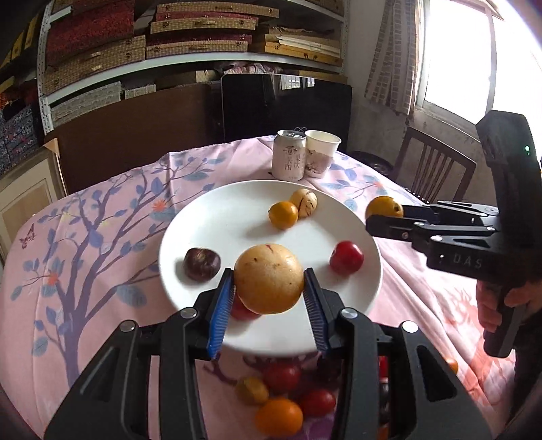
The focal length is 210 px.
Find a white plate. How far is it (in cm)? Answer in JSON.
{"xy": [226, 220], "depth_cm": 29.0}
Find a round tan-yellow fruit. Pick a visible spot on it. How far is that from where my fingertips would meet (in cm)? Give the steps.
Where the fingertips would meet: pixel (267, 277), depth ≈ 13.1 cm
Round tan-yellow fruit: pixel (268, 274), depth ≈ 10.5 cm
Forward = object depth - fingertip depth = 10.5 - 13.1 = -2.6 cm
Right of the fingertips ≈ 0.0 cm
Down from the fingertips ≈ -0.8 cm
Straight-line distance = √(forward² + right² + down²) = √((-2.6)² + 0.0² + (-0.8)²) = 2.7 cm
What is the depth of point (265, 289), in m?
0.103
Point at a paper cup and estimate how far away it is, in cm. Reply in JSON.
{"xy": [322, 144], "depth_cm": 36.2}
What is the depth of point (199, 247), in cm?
25.0
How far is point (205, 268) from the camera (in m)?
0.208
